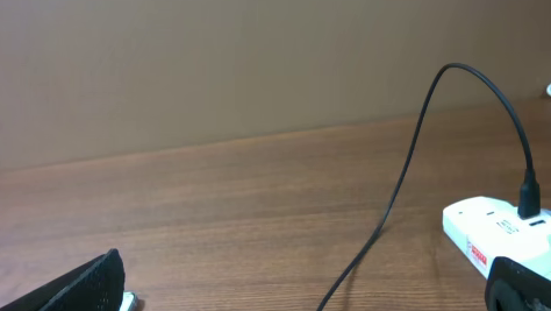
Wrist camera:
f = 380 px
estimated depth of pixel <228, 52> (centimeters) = 59.8
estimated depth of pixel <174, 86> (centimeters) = 64.2
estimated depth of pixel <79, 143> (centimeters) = 73.1
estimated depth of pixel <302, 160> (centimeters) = 54.2
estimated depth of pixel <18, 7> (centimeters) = 61.3
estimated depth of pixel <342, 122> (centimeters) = 62.5
